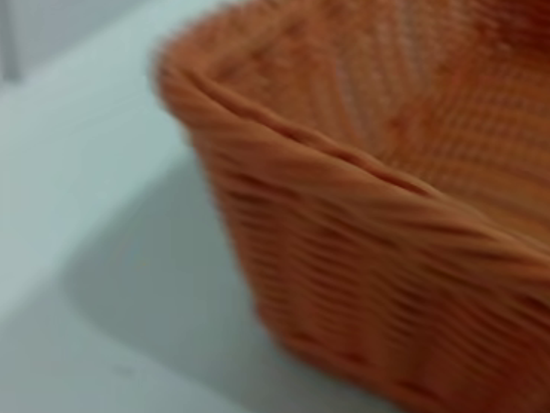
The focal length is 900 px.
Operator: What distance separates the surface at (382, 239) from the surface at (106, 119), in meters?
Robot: approx. 0.192 m
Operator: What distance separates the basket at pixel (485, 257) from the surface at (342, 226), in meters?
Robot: approx. 0.036 m
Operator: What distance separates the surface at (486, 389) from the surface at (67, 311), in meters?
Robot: approx. 0.135 m
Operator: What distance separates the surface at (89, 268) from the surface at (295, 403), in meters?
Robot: approx. 0.085 m
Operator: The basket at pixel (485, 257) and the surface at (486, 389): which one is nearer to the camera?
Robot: the basket at pixel (485, 257)
